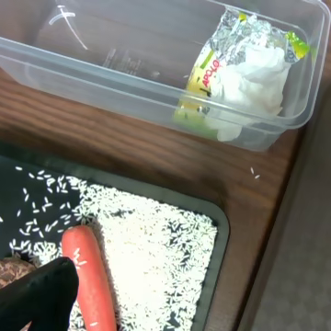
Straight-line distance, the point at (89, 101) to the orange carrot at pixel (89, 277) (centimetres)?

17.9 cm

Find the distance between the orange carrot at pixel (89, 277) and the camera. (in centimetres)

26.8 cm

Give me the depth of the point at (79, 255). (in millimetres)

271 mm

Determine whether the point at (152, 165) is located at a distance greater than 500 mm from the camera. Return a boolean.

false

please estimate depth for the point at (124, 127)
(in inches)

13.2 in

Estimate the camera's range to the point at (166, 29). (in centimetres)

36.4 cm

